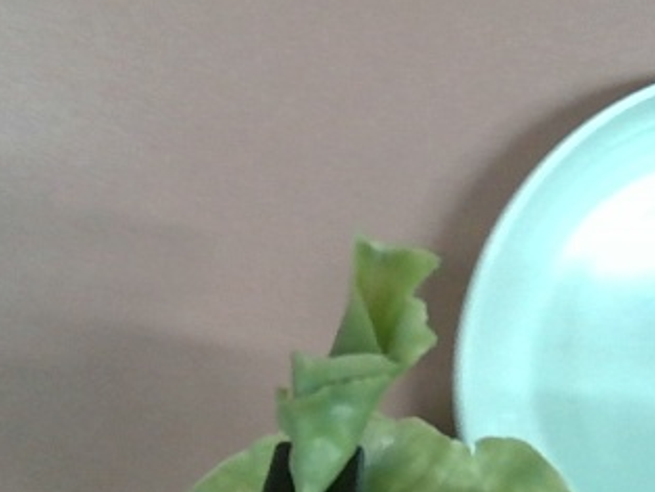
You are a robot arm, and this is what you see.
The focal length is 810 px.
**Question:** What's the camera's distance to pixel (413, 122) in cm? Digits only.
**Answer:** 26.6

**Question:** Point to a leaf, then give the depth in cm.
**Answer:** (381, 419), 16.0 cm

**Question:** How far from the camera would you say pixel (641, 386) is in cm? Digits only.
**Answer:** 26.9

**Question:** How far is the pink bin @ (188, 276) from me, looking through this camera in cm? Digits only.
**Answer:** Not in view

